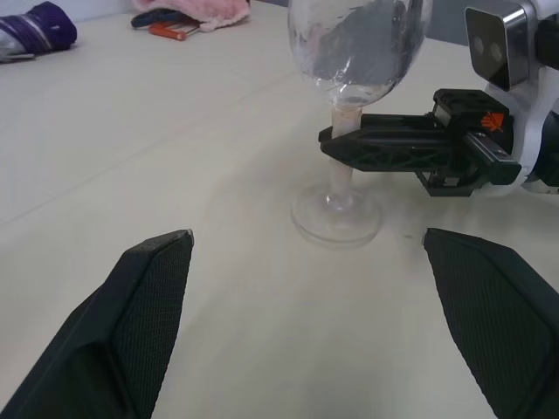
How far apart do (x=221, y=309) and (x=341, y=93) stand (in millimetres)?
128

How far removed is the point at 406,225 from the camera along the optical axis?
0.246m

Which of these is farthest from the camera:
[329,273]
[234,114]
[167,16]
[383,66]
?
[167,16]

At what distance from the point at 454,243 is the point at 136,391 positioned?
0.263 ft

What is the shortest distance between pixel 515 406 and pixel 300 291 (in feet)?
0.456

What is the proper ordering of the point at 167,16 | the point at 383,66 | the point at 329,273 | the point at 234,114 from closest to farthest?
1. the point at 383,66
2. the point at 329,273
3. the point at 234,114
4. the point at 167,16

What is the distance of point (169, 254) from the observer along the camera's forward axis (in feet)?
0.279

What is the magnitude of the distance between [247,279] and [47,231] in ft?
0.449

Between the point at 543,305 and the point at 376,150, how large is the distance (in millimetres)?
137

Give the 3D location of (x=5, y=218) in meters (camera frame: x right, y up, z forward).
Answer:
(-0.185, -0.005, 0.229)

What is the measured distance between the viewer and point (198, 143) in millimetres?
312

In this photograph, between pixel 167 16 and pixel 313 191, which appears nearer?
pixel 313 191

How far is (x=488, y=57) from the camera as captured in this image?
18.0 centimetres

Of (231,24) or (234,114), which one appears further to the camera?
(231,24)

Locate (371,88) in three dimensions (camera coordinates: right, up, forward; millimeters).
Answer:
(43, 58, 162)

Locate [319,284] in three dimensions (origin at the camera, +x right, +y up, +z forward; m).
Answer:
(0.023, -0.043, 0.205)

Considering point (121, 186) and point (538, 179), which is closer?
point (538, 179)

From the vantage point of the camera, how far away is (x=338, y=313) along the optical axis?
0.191 meters

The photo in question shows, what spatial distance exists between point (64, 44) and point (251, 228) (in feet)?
1.399

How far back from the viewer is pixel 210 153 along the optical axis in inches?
11.82

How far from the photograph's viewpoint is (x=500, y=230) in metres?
0.246

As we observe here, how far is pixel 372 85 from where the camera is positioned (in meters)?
0.161

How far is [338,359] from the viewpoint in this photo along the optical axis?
17.1 cm
